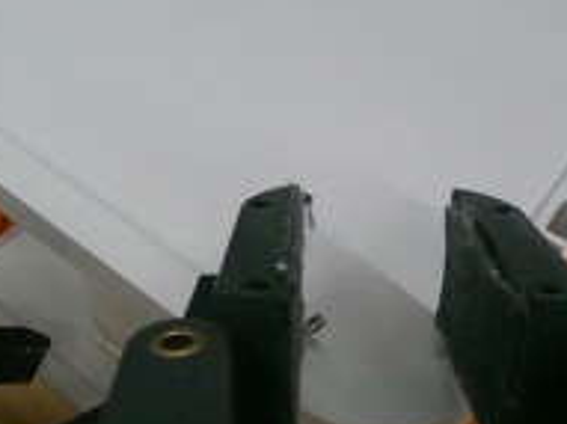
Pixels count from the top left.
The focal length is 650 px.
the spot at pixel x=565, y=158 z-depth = 14 cm
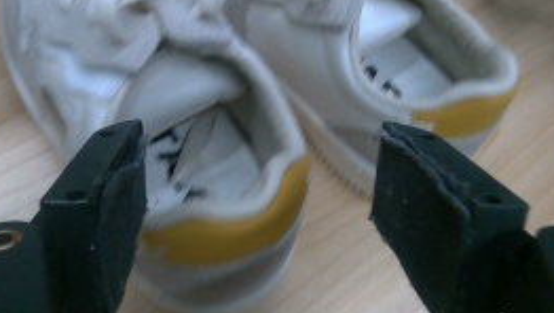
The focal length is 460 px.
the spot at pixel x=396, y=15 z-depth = 17 cm
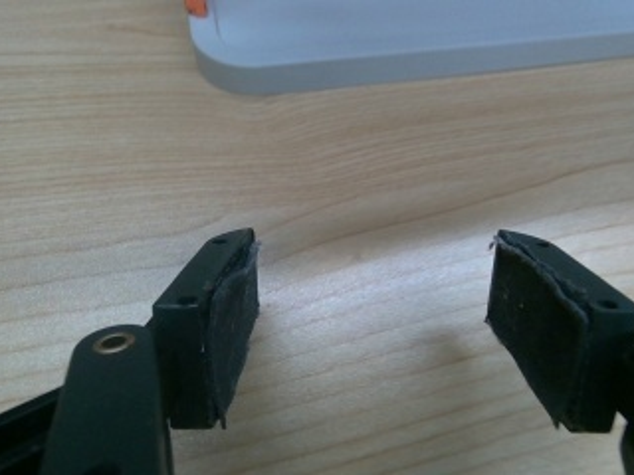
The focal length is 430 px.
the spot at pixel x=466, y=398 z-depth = 11 cm
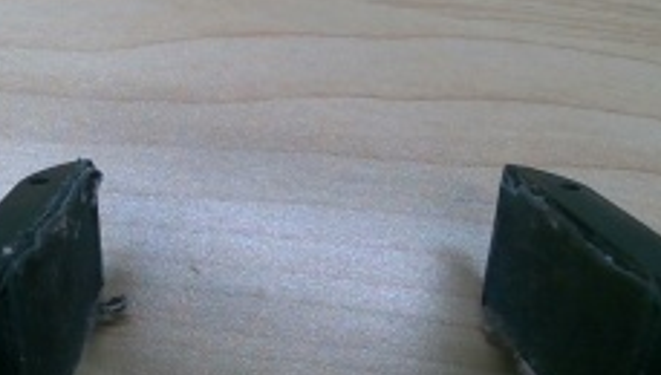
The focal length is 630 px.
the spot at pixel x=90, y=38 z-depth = 13 cm
